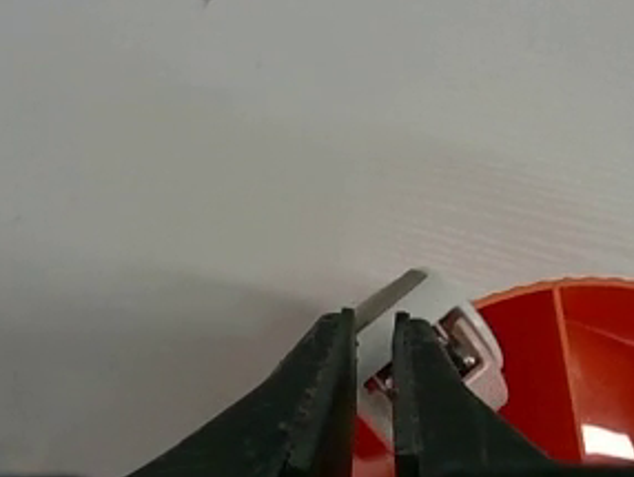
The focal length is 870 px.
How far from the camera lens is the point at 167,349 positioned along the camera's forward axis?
0.271 m

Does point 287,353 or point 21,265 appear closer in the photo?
point 287,353

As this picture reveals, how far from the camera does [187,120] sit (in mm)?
284

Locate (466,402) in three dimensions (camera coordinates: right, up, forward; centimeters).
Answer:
(1.8, -1.9, 10.2)

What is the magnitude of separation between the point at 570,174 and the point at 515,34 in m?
0.053

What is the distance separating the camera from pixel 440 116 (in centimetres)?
29.1

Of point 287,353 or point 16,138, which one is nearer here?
point 287,353

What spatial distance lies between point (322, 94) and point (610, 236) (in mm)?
109

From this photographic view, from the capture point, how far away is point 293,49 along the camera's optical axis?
0.291 metres

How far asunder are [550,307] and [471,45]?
0.123 metres

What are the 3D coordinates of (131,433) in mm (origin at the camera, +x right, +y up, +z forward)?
(-54, -58, 266)

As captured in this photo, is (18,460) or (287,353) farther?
(18,460)

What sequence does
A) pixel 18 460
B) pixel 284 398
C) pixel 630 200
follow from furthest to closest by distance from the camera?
pixel 630 200
pixel 18 460
pixel 284 398

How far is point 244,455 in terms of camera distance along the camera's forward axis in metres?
0.094

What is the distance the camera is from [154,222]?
27.8 cm

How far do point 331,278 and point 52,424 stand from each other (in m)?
0.093

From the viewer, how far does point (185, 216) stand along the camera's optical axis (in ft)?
0.915

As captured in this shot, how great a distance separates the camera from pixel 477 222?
11.26 inches

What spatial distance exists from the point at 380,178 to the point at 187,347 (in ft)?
0.267

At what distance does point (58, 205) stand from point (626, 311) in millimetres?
172

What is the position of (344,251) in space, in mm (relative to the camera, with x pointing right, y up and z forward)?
(9, -4, 281)

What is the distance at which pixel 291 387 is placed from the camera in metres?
0.119

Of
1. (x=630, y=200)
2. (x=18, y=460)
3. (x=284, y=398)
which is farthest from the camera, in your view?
(x=630, y=200)
